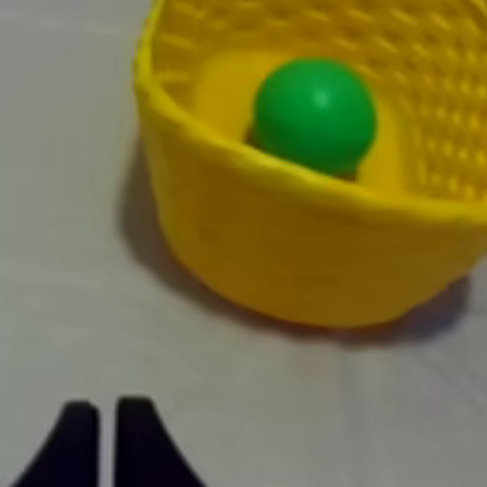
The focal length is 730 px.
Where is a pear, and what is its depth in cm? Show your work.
Pixel: (311, 115)
Opposite edges: (257, 90), (375, 135)
Size in the image = sqrt((375 - 257)^2 + (135 - 90)^2) = 126 px
Real size ≈ 5.8 cm
Depth = focal length * real size / size in the image = 730 * 5.8 / 126 = 33.6 cm
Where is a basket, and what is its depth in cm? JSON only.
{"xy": [311, 247], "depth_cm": 26.1}
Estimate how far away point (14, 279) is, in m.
0.315
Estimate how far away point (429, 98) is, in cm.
38.6
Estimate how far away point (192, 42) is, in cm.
38.7
